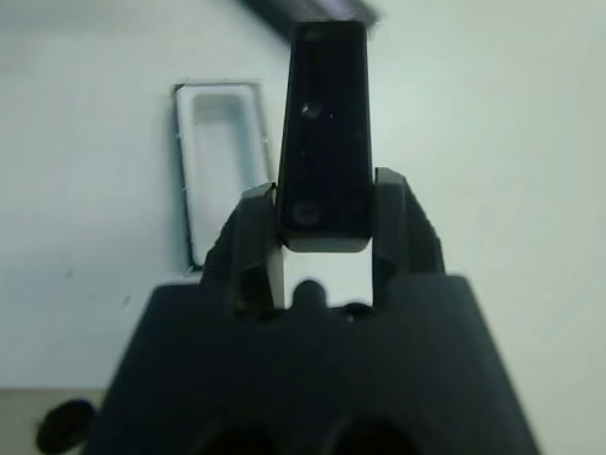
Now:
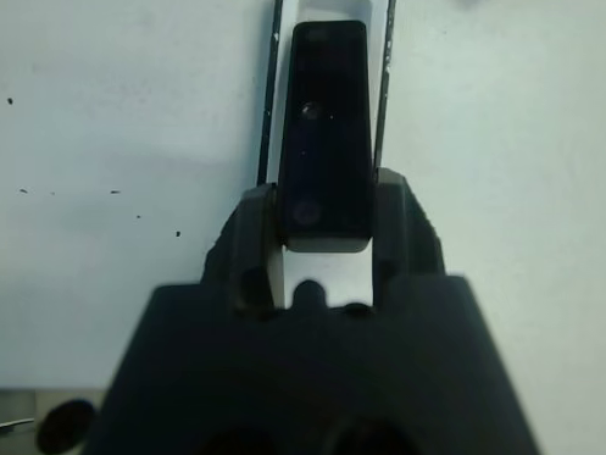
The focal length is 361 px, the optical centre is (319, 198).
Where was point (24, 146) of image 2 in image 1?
out of view
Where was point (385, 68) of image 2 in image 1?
[263, 142]
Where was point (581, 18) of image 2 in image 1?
[395, 83]
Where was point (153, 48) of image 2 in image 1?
[79, 162]
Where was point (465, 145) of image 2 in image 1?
hidden
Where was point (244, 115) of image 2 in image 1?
[164, 197]
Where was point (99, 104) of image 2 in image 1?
[38, 214]
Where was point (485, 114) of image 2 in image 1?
hidden
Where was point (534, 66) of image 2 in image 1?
[372, 120]
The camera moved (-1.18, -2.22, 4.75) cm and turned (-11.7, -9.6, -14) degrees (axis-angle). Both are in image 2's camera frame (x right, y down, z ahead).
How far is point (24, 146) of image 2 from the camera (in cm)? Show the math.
Same point in image 1: out of view, so can't triangulate
Depth by eye ≈ 15.2 cm
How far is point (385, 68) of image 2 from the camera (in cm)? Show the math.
Same point in image 1: (263, 142)
Lens distortion: small
With the camera's turn undone = (263, 142) rotated by (11.7, 9.6, 14) degrees = (347, 59)
Disparity in x = 347 - 385 = -38 px
Pixels from centre = 347 - 319 = 28 px
Depth = (focal length · move right - pixels from centre · move ahead) / disparity = (361 · (-1.18) - 28 · 4.75) / (-38) = (-425.98 - 133) / (-38) = -558.98 / (-38) = 14.7 cm
